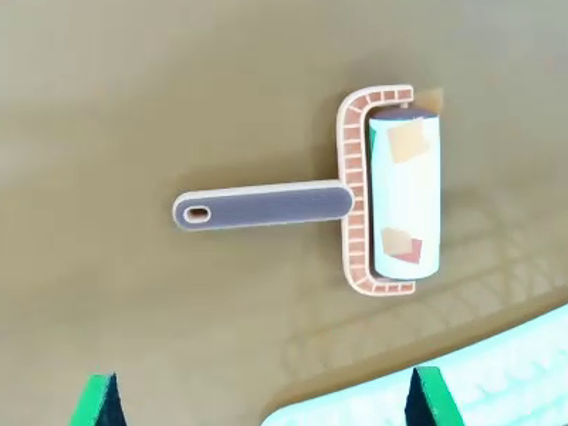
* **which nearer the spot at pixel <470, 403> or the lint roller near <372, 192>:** The lint roller near <372, 192>
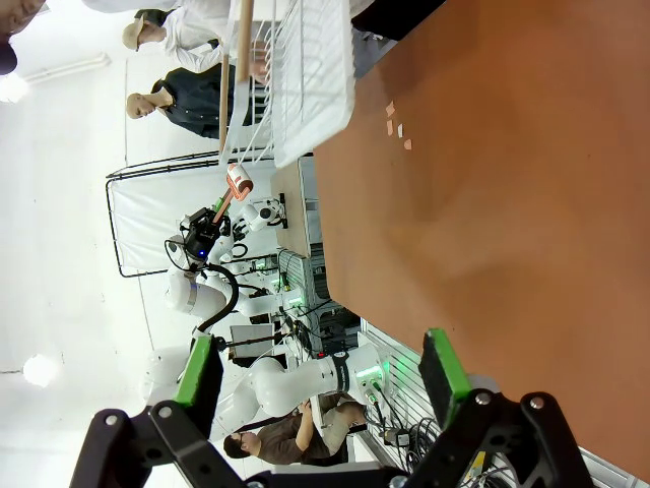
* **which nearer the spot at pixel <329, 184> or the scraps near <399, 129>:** The scraps near <399, 129>
